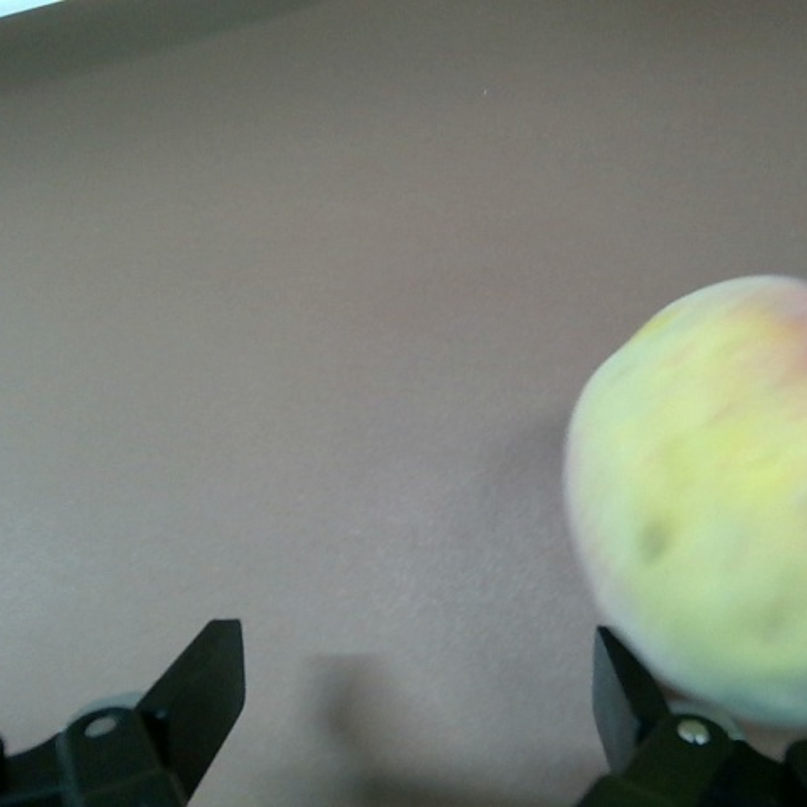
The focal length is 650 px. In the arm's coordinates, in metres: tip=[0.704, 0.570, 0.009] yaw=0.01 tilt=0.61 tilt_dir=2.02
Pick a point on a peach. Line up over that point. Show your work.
Peach: pixel (782, 505)
Going straight down, the gripper lands at: (425, 643)
Gap right in the image ≈ 0.081 m
Gap up in the image ≈ 0.017 m
Image right, in the arm's axes = (cos(yaw), sin(yaw)) = (cos(0.01), sin(0.01)) = (1.000, 0.010)
Image up, in the arm's axes = (-sin(yaw), cos(yaw)) = (-0.010, 1.000)
Move = gap right × image right + gap up × image up = 0.081 × (1.000, 0.010) + 0.017 × (-0.010, 1.000) = (0.081, 0.018) m
New position = tip + move = (0.704, 0.570) + (0.081, 0.018) = (0.785, 0.588) m
Length of the move = √(0.081² + 0.018²) = 0.083 m
Lined up to begin with (within 0.02 m)? 0.083 ≥ 0.02, so no
